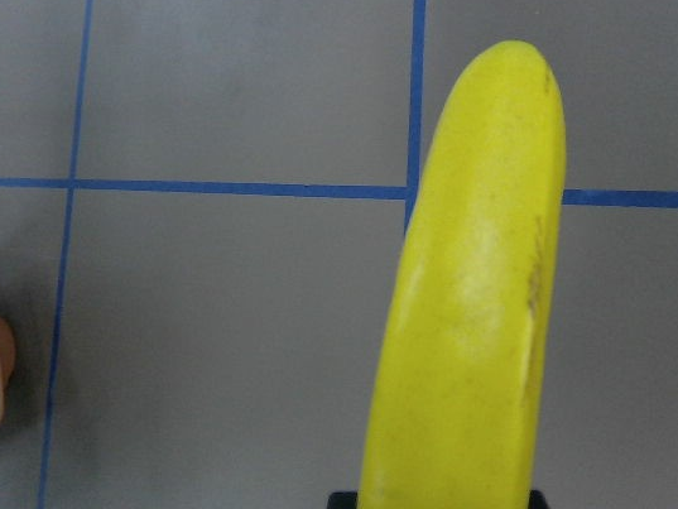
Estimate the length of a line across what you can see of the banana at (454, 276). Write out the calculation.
Physical size: about 3.6 cm
Edges: (398, 270), (552, 288)
Size in pixels = sqrt((552 - 398)^2 + (288 - 270)^2) = 155 px
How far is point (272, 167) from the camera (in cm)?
50.7
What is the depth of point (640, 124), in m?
0.362
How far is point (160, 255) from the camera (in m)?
0.567
